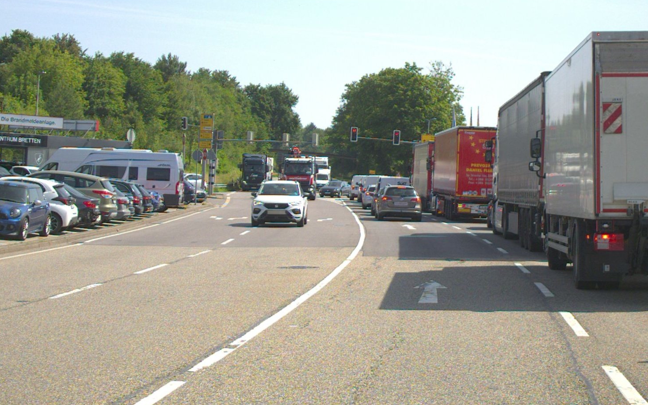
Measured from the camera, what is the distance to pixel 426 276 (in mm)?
26185

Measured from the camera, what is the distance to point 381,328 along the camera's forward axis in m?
16.7

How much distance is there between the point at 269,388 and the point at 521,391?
193cm

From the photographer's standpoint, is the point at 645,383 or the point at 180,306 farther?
the point at 180,306

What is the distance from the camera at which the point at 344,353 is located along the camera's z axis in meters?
14.1

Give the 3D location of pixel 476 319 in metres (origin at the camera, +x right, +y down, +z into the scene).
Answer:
(1.79, 1.37, 17.78)

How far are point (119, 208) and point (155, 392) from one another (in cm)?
3672

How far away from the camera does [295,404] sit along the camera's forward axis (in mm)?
10740

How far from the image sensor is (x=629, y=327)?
17.1 metres

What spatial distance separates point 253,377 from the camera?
480 inches

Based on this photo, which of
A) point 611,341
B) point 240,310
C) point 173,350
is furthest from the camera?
point 240,310

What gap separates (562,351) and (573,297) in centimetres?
720

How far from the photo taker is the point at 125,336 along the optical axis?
51.1 ft

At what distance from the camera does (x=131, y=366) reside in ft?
42.2

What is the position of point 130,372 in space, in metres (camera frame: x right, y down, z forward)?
(-1.60, 1.39, 12.49)

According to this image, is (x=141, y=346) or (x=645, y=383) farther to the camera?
(x=141, y=346)

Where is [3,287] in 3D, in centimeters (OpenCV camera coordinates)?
(-482, 128, 2276)

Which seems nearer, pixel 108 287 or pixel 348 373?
pixel 348 373

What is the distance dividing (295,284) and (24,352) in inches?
399

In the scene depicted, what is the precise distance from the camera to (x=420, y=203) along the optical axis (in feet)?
200

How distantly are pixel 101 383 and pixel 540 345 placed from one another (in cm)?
499

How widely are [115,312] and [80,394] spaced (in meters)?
7.68

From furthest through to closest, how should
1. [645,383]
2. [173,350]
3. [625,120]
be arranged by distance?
1. [625,120]
2. [173,350]
3. [645,383]
